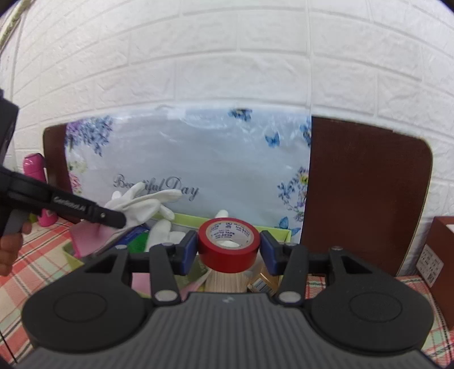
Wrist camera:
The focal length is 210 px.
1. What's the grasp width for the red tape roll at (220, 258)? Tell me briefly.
Approximately 1.4 inches.
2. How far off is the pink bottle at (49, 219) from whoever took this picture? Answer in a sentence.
It's roughly 16.3 inches from the lens.
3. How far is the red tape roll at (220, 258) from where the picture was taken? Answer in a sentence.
It's about 4.4 inches away.
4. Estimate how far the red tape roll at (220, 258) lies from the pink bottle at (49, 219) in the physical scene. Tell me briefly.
Somewhere around 22.3 inches.
